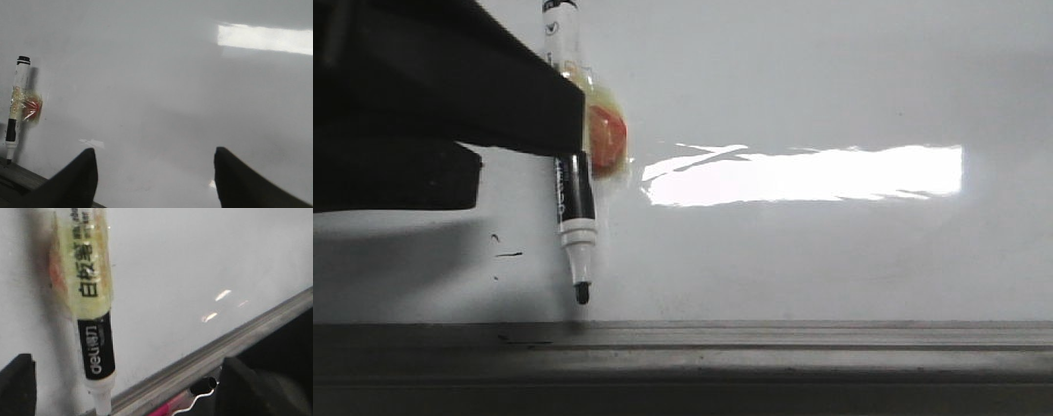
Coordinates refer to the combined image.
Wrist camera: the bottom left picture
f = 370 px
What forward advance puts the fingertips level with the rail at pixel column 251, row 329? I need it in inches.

5.9 in along the approach axis.

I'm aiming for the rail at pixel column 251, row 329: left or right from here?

I'd say right.

